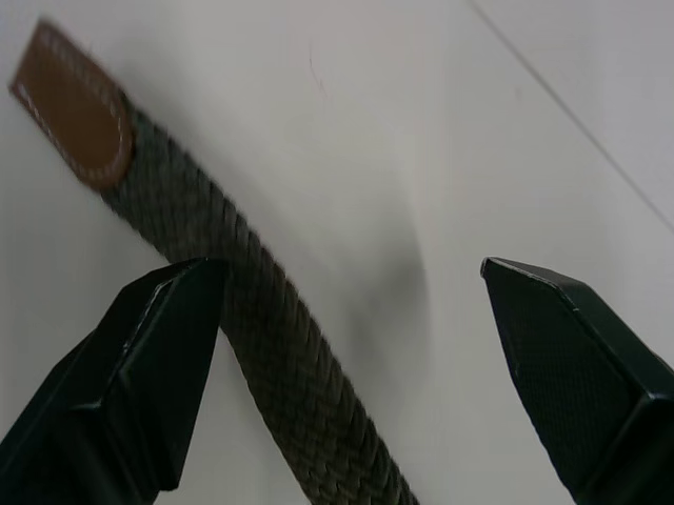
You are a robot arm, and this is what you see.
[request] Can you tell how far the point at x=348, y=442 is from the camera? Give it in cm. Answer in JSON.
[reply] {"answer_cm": 8.4}
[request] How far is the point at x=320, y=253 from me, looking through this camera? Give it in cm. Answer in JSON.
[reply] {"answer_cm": 11.8}
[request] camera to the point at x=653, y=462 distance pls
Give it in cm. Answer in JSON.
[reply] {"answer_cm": 5.4}
